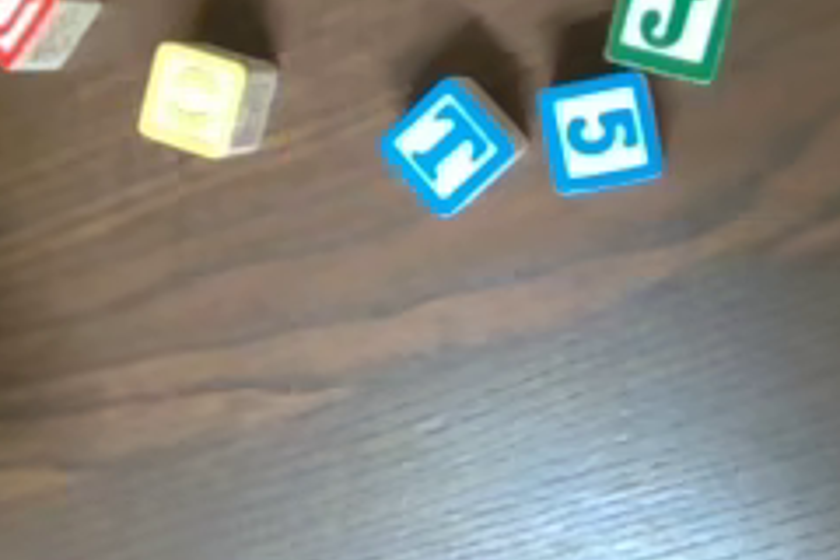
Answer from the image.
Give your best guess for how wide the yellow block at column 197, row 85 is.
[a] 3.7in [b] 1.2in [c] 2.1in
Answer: [b]
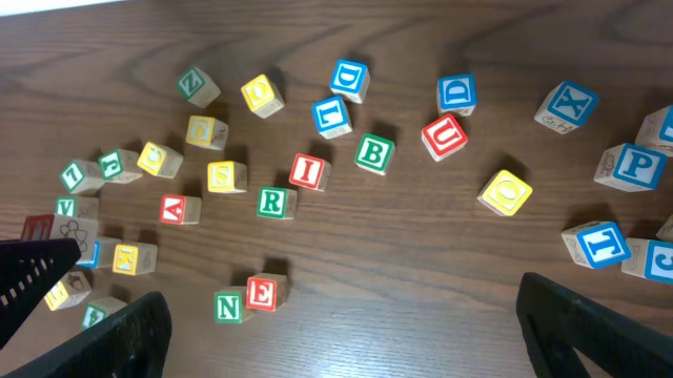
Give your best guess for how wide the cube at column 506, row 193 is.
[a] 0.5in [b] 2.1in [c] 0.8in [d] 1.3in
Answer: [d]
